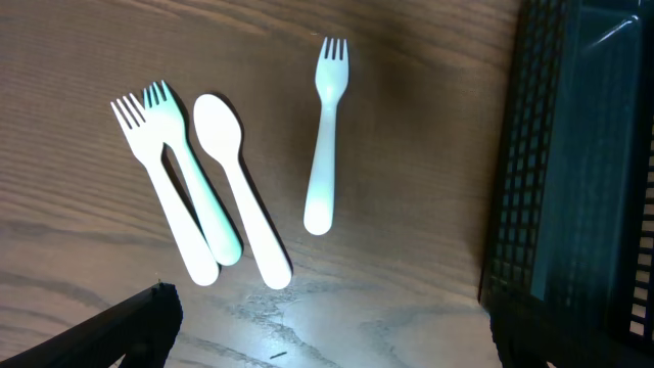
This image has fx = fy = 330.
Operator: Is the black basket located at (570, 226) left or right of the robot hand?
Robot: right
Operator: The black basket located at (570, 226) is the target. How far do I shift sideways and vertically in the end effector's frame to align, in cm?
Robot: right by 19.1 and down by 7.2
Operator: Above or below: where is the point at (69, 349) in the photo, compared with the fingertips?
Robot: below
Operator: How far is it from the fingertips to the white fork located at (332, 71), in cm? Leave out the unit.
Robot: 20.8
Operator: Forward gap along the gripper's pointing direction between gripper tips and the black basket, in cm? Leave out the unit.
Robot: 14.9
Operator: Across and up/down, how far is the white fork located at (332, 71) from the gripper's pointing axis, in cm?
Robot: right by 0.3 and up by 3.7
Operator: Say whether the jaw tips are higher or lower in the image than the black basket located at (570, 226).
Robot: lower
